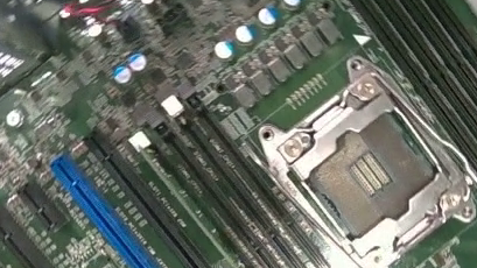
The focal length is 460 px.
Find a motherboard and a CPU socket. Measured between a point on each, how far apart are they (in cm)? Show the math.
Motherboard: at (289, 115), depth ~ 23.0 cm
CPU socket: at (365, 167), depth ~ 23.0 cm
Difference across the image ~ 4.6 cm
Depth difference = 23.0 - 23.0 = 0.0 cm
Straight-line distance = sqrt(difference across the image**2 + depth difference**2) = sqrt(4.6**2 + 0.0**2) = 4.6 cm
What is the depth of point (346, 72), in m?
0.23
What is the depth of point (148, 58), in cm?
22.6
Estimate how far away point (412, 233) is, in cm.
23.0
